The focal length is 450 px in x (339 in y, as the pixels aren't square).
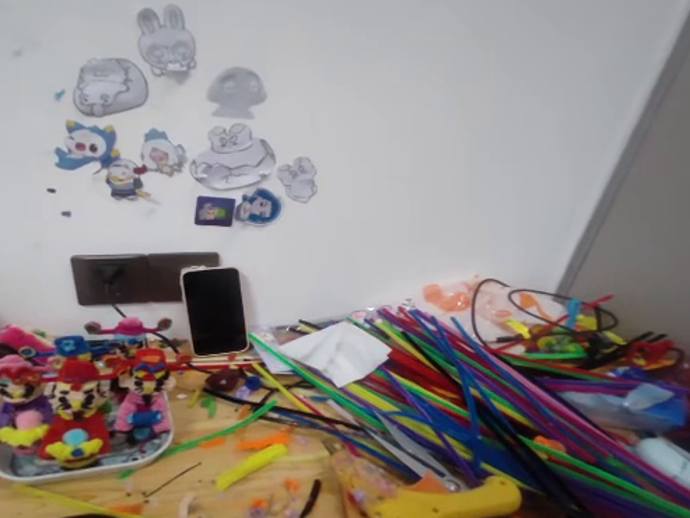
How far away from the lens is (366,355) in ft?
1.593

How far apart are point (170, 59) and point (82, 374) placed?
0.384 m

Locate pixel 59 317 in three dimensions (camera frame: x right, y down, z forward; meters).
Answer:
(-0.346, 0.094, 0.477)

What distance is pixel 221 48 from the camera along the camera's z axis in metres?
0.424

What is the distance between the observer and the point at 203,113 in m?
0.442

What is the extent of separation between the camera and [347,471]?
0.348 metres

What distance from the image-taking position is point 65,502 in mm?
296

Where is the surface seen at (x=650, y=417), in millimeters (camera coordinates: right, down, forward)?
(279, 203, 492)

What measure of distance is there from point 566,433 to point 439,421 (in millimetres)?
107

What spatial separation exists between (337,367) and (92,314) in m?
0.304

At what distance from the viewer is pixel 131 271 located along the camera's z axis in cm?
48.1

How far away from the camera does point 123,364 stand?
32.3cm

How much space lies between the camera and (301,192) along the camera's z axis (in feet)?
1.732

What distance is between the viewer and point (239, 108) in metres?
0.454

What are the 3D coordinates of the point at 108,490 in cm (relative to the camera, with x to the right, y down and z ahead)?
(-18.9, 24.7, 31.6)

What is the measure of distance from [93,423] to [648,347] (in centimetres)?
59.5

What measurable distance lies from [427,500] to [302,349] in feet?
0.761
